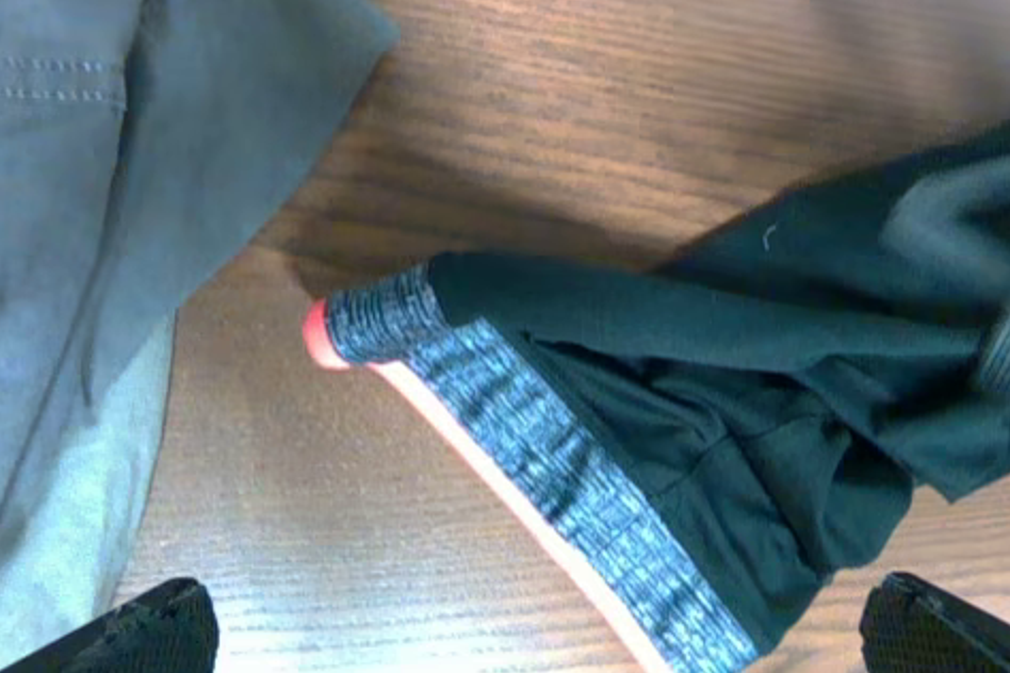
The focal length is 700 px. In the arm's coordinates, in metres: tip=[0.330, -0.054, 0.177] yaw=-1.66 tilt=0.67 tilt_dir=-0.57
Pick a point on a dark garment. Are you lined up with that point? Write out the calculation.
Dark garment: at (714, 405)
Where the gripper would land if lowered straight down: (374, 509)
Gap right in the picture: about 0.144 m
Gap up in the picture: about 0.044 m
Picture right, in the arm's axes = (cos(yaw), sin(yaw)) = (cos(-1.66), sin(-1.66)) = (-0.089, -0.996)
Picture up, in the arm's axes = (-sin(yaw), cos(yaw)) = (0.996, -0.089)
Move = gap right * picture right + gap up * picture up = 0.144 * (-0.089, -0.996) + 0.044 * (0.996, -0.089) = (0.031, -0.147) m
New position = tip + move = (0.330, -0.054) + (0.031, -0.147) = (0.361, -0.201) m
Distance to move = sqrt(0.031^2 + (-0.147)^2) = 0.150 m
Lined up (within 0.02 m)? 0.150 >= 0.02, so no
